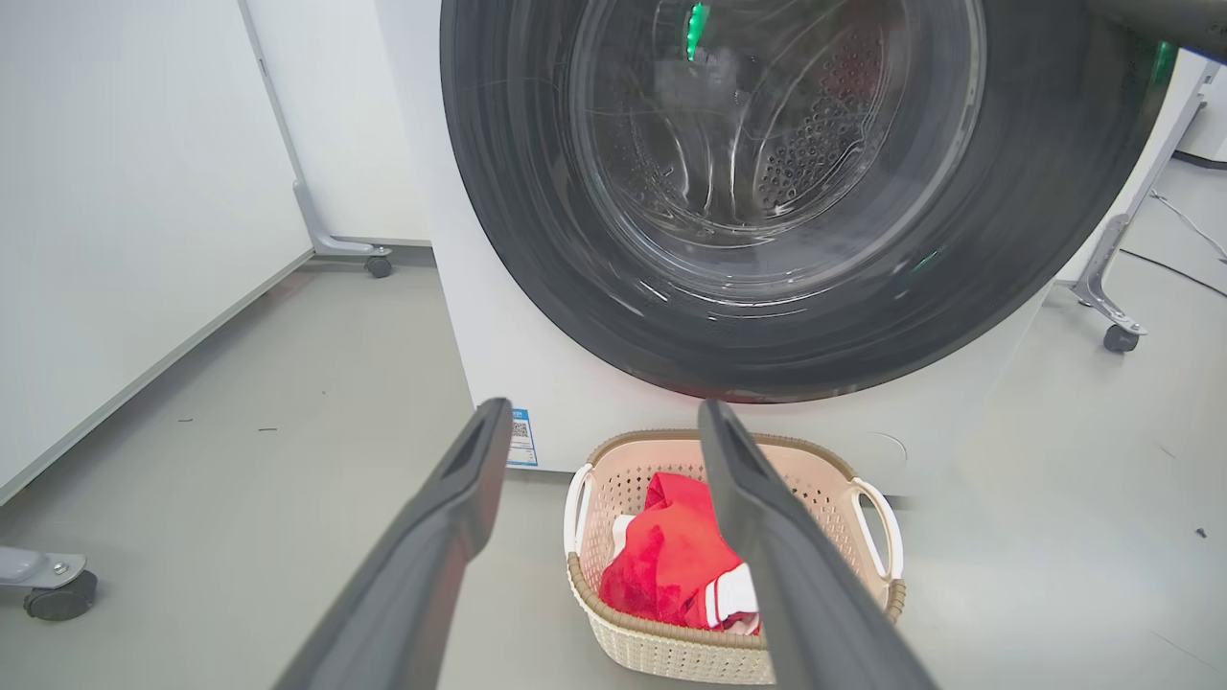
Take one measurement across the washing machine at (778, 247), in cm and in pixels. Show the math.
Actual size ≈ 51.6 cm
Opposite edges: (433, 247), (1077, 247)
Size in the image = 1077 - 433 = 644 px
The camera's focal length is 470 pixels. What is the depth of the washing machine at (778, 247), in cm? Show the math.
Distance = focal length · actual size / size in the image = 470 · 51.6 / 644 = 37.7 cm
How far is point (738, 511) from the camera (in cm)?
7.7
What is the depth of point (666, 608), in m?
0.38
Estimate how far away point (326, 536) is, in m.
0.55
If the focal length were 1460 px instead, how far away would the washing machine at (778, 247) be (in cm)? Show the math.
Distance = focal length · actual size / size in the image = 1460 · 51.6 / 644 = 117.0 cm
